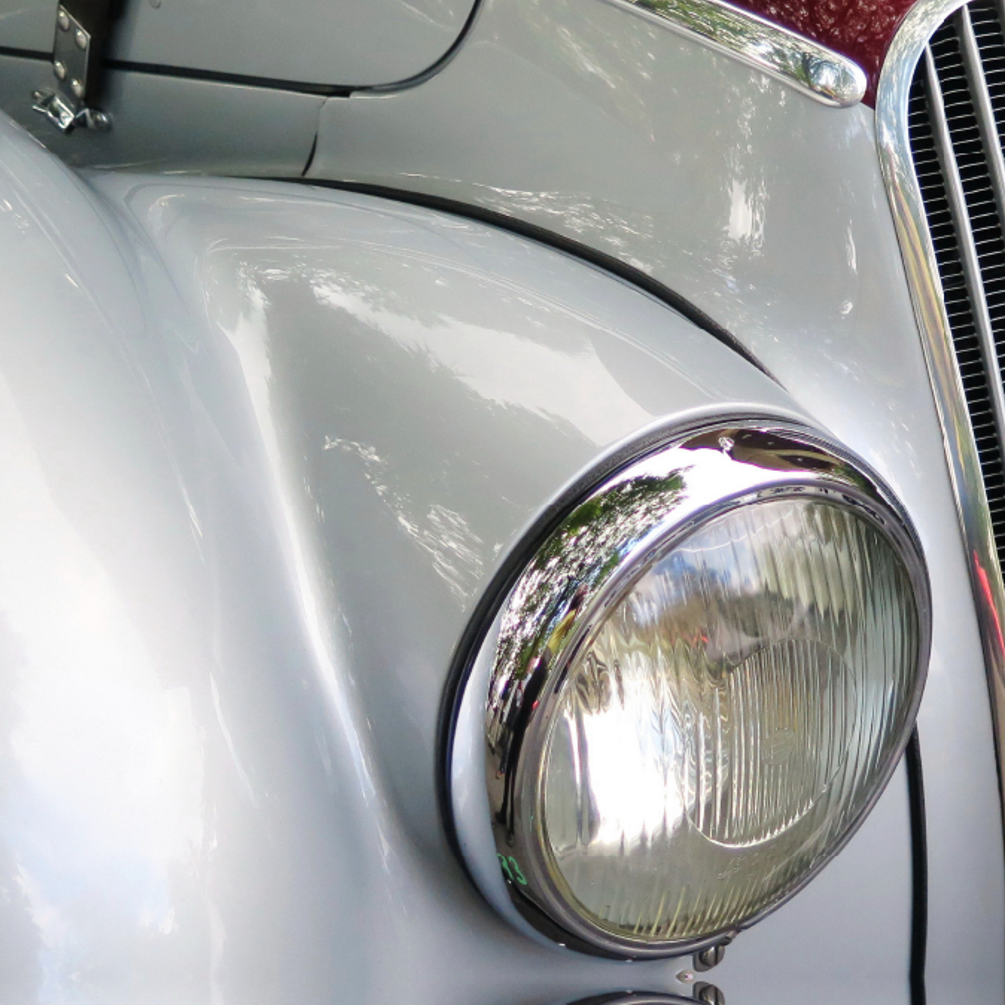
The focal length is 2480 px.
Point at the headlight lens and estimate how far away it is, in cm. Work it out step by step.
Location: (694, 691)
Edges: (541, 926), (847, 459)
Size in the image = √((847 - 541)² + (926 - 459)²) = 558 px
Physical size ≈ 20.7 cm
Distance = focal length × physical size / size in the image = 2480 × 20.7 / 558 = 92.0 cm
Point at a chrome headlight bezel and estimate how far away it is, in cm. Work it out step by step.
Location: (575, 617)
Edges: (468, 868), (783, 423)
Size in the image = √((783 - 468)² + (868 - 423)²) = 545 px
Physical size ≈ 19.8 cm
Distance = focal length × physical size / size in the image = 2480 × 19.8 / 545 = 90.1 cm
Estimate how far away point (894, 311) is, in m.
1.081
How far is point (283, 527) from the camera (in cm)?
92.4
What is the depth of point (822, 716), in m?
0.949
